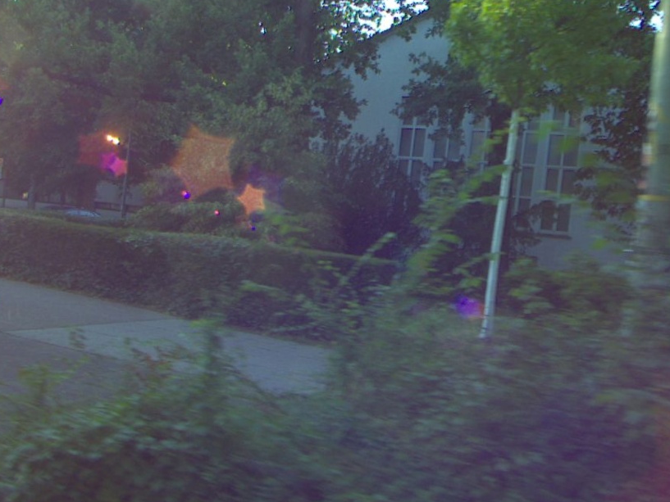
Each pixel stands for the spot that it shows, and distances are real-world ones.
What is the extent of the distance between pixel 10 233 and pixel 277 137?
592 cm

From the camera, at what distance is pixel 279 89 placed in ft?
62.9

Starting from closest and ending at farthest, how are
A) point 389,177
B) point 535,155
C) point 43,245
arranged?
point 43,245, point 389,177, point 535,155

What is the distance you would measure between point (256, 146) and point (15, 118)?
91.2ft

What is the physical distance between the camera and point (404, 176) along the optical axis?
2276 cm

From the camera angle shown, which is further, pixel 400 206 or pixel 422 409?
pixel 400 206

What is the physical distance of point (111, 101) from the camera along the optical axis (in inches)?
805

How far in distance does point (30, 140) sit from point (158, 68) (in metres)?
19.8

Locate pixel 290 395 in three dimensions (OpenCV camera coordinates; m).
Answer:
(-0.37, 1.17, 6.77)

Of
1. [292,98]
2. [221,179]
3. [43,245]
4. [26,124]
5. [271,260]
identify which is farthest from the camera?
[26,124]

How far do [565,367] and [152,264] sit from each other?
826cm

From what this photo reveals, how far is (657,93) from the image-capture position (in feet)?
16.9

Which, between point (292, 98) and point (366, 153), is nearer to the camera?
point (292, 98)

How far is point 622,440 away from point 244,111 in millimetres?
14017

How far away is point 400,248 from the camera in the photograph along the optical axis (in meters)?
22.7

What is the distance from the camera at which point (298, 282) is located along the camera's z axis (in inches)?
416

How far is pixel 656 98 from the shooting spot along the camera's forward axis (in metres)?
5.12

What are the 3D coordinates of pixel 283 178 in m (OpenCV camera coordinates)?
(-1.16, -1.55, 17.95)

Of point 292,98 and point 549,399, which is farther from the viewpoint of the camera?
point 292,98

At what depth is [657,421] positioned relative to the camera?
3412mm

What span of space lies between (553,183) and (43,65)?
15141 mm

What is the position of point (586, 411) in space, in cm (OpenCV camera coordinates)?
(138, 85, 446)

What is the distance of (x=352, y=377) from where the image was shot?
5.68 meters
